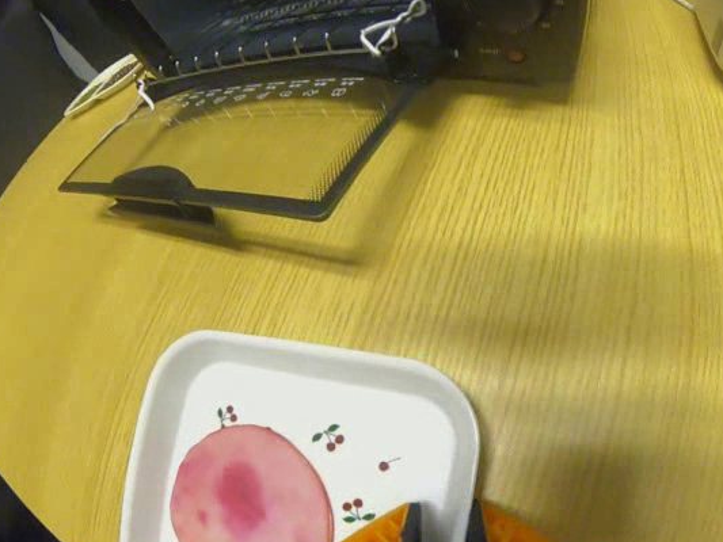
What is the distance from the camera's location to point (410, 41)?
0.204m

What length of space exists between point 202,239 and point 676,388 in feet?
0.842

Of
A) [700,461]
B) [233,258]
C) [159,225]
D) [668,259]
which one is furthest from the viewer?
[159,225]

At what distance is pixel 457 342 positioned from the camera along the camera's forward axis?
0.168 m

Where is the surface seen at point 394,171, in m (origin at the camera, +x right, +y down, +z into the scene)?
(0.015, -0.060, 0.224)

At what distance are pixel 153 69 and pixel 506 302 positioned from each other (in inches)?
14.09

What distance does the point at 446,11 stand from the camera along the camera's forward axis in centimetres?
18.9

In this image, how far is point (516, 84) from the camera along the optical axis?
0.230 m

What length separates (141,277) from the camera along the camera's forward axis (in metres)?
0.259

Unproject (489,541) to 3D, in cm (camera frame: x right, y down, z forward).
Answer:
(3.5, 9.2, 10.3)

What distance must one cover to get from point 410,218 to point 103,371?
0.211m

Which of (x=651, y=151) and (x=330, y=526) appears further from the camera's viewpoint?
(x=651, y=151)

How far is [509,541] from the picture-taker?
0.329 feet

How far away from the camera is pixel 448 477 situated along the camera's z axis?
0.137m

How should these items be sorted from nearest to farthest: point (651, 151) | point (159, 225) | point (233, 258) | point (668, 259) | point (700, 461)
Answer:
point (700, 461) → point (668, 259) → point (651, 151) → point (233, 258) → point (159, 225)

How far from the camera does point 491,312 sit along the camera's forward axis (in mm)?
169

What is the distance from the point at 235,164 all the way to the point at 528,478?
0.258m

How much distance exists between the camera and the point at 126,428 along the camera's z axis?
20.5 centimetres

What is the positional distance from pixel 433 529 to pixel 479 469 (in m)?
0.032

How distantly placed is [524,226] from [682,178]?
0.286ft

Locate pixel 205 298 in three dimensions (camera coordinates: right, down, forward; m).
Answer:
(-0.085, 0.014, 0.227)

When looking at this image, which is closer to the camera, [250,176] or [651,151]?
[651,151]

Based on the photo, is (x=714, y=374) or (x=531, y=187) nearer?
(x=714, y=374)
